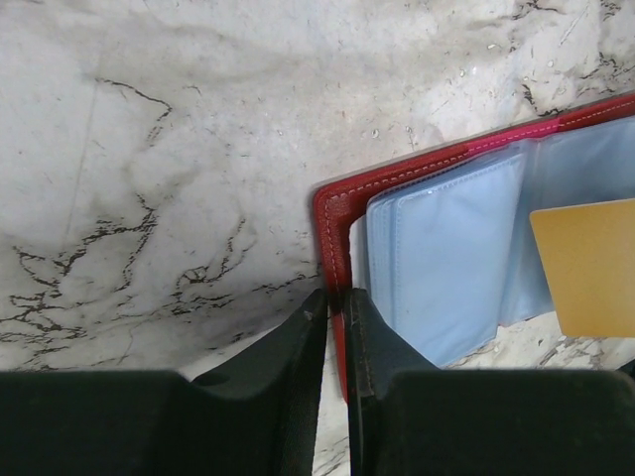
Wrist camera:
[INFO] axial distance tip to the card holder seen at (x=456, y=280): 12 millimetres.
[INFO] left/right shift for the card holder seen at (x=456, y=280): Right 45 millimetres.
